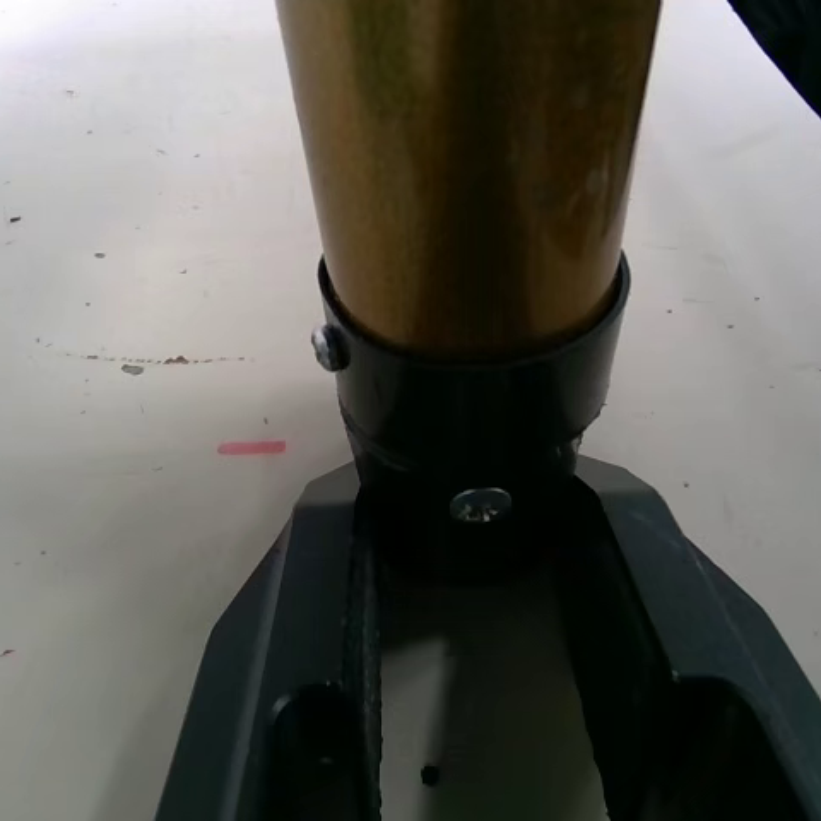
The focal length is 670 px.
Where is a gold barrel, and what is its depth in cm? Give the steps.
Position in the image: (438, 230)
Endpoints: (312, 179), (628, 179)
Size in the image = 628 − 312 = 316 px
Real size ≈ 2.7 cm
Depth = focal length × real size ÷ size in the image = 670 × 2.7 ÷ 316 = 5.7 cm
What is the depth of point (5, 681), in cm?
8.8
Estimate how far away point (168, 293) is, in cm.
13.5
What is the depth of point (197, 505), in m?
0.105
